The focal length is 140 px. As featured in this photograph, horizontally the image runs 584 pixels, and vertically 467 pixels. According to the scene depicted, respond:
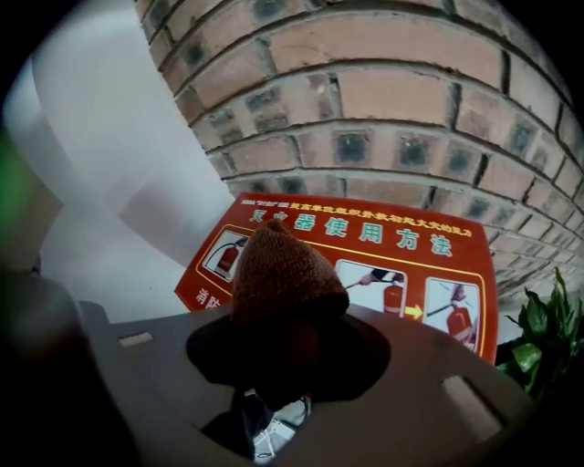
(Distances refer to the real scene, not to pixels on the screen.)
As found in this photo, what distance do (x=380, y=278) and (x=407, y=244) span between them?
1.72 inches

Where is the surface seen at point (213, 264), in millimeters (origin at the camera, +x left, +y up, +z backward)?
(101, -44, -162)

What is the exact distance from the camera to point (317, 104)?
112mm

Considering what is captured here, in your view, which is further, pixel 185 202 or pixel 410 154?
pixel 185 202

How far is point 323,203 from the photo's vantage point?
0.163 m

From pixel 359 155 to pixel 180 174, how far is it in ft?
0.893

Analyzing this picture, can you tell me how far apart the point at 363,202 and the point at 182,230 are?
0.283m

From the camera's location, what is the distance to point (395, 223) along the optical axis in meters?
0.120

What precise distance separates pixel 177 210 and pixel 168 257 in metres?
0.082

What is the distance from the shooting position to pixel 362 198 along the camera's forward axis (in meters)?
0.188

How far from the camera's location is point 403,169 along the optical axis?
13.1 centimetres

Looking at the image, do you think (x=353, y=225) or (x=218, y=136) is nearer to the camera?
(x=353, y=225)

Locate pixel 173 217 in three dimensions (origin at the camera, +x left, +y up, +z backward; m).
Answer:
(0.197, 0.023, -0.187)

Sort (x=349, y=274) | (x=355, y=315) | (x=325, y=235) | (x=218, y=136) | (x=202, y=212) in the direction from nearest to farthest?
(x=355, y=315) < (x=349, y=274) < (x=325, y=235) < (x=218, y=136) < (x=202, y=212)

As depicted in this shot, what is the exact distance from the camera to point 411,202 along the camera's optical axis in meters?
0.158

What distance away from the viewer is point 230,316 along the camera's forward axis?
0.067m

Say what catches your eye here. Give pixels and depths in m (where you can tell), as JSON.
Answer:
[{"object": "red fire extinguisher box", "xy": [416, 261], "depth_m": 0.096}, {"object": "brown knitted cloth", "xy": [278, 275]}]

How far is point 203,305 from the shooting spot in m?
0.131
